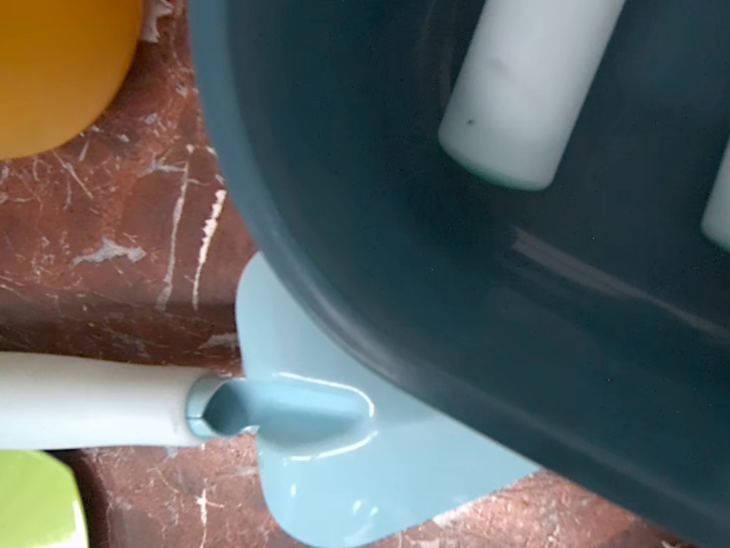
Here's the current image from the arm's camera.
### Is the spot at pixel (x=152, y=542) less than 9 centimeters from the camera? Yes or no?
no

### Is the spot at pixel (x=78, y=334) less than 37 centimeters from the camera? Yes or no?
yes

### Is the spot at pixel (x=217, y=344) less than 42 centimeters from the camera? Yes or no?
yes

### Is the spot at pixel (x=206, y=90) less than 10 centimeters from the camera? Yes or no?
yes

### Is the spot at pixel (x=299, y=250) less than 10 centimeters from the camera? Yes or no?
yes

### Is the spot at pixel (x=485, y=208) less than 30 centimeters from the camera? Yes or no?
yes

